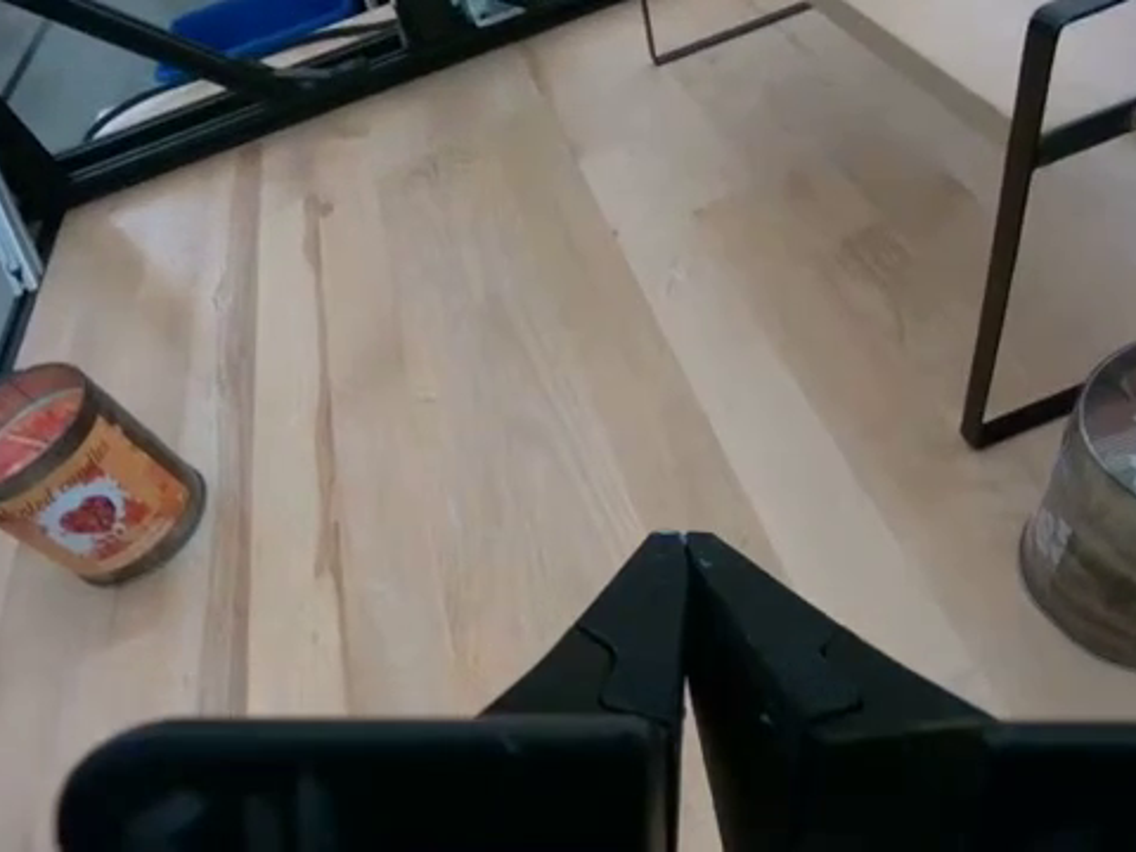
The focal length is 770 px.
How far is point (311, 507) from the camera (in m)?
0.393
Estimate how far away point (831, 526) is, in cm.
32.2
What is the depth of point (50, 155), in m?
0.644
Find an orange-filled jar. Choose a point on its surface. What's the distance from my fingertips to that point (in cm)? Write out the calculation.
Where the fingertips would meet: pixel (677, 562), depth ≈ 10.9 cm
Orange-filled jar: pixel (48, 460), depth ≈ 33.2 cm
Ahead = object depth - fingertip depth = 33.2 - 10.9 = 22.3 cm
Right of the fingertips ≈ -25.4 cm
Down from the fingertips ≈ -0.6 cm
Straight-line distance = sqrt(ahead^2 + right^2 + down^2) = sqrt(22.3^2 + (-25.4)^2 + (-0.6)^2) = 33.8 cm
